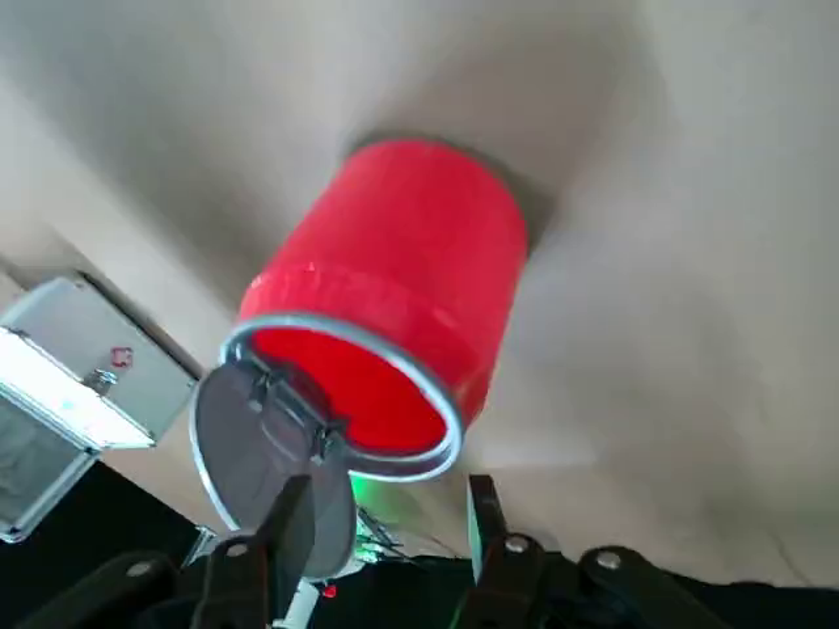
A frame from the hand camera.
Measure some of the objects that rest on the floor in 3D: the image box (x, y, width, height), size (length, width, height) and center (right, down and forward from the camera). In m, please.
red trash can: [223, 140, 304, 341], [0.166, 0.132, 0.209], [-0.012, -0.023, 0.376] m

